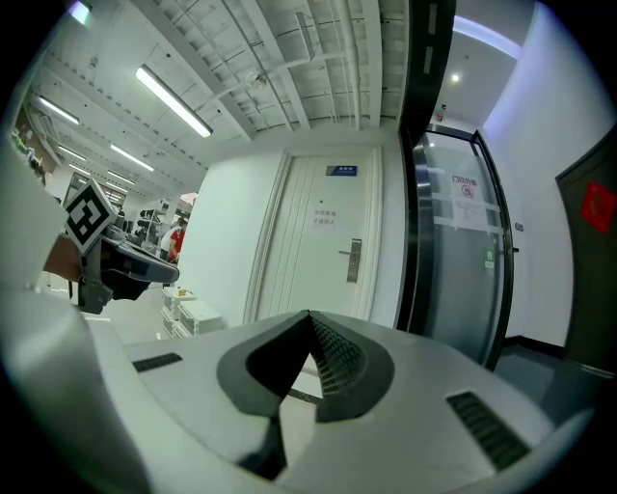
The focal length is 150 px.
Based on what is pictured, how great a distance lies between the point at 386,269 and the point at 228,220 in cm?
165.4

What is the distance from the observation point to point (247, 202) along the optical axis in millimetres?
1525

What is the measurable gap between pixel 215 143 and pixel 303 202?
2.37m

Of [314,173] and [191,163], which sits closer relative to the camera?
[314,173]

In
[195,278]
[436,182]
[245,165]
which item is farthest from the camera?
[245,165]

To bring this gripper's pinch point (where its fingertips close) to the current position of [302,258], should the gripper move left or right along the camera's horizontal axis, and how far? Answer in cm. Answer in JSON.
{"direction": "left", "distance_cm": 6.2}

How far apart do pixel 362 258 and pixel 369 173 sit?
0.83 meters

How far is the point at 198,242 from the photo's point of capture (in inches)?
63.57

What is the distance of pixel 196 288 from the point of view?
4.767 ft

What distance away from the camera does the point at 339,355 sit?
0.234 feet

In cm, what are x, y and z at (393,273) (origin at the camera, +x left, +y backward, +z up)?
(-63.7, -101.2, -23.4)

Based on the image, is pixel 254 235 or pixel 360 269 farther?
pixel 254 235

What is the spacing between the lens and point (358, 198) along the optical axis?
1.26 m

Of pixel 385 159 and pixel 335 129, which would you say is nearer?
pixel 385 159

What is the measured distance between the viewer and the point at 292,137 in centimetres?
167.5

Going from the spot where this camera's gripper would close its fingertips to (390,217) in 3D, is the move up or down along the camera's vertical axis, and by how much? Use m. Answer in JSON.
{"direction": "up", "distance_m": 0.264}

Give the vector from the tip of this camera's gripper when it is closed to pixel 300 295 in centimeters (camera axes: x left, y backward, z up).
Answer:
(7.5, -107.0, -38.9)

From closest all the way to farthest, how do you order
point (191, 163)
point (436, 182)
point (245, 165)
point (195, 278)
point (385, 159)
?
point (436, 182) → point (385, 159) → point (195, 278) → point (245, 165) → point (191, 163)

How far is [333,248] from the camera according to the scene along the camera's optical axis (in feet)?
3.96

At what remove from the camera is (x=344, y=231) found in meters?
1.22

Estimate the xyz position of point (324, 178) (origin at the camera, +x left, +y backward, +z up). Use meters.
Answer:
(-0.144, -1.403, 0.647)

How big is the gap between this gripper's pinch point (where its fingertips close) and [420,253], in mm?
1020

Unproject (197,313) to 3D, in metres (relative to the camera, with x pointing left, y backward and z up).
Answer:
(1.056, -1.086, -0.657)

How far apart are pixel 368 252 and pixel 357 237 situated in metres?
0.16

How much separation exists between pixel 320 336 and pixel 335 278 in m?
1.09

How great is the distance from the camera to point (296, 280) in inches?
47.98

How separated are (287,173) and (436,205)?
1.46m
